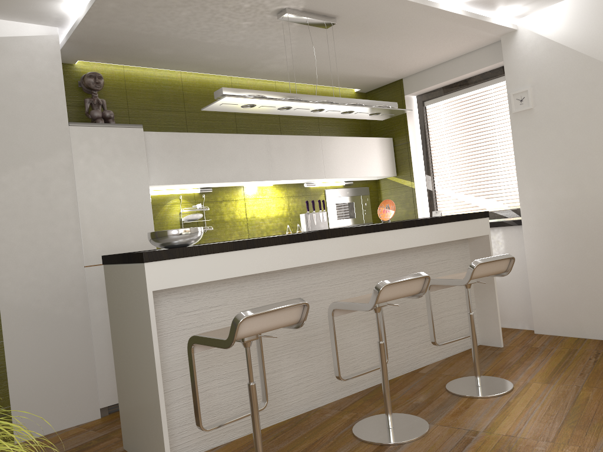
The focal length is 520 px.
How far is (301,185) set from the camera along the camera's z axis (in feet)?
17.9

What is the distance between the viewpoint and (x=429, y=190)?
5.75 metres

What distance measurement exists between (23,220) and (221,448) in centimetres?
196

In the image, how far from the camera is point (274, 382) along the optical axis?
318 cm

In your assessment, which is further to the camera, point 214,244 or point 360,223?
point 360,223

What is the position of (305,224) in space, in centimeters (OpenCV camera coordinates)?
(4, -1, 527)

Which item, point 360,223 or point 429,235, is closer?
point 429,235

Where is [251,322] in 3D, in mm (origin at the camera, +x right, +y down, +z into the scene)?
(-208, 398, 2159)

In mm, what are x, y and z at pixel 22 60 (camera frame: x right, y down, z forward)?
(-1874, -1112, 3502)

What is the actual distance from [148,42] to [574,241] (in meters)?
3.73

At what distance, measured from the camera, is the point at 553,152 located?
438 cm

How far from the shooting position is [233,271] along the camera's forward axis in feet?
9.29

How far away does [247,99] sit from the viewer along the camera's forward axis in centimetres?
320

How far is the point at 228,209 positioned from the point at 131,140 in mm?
1250

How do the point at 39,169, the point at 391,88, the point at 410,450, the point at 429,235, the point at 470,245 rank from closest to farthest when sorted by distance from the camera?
the point at 410,450 < the point at 39,169 < the point at 429,235 < the point at 470,245 < the point at 391,88

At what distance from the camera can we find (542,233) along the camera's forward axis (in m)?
4.51

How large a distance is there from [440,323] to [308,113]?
1.96 metres

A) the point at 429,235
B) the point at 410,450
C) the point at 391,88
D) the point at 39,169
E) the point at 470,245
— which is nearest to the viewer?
the point at 410,450

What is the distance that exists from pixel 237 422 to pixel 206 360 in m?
0.42

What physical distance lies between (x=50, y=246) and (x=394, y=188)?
3.71m

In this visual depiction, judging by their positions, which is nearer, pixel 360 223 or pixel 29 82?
pixel 29 82

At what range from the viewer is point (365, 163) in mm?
5598

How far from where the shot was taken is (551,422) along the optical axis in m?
2.74
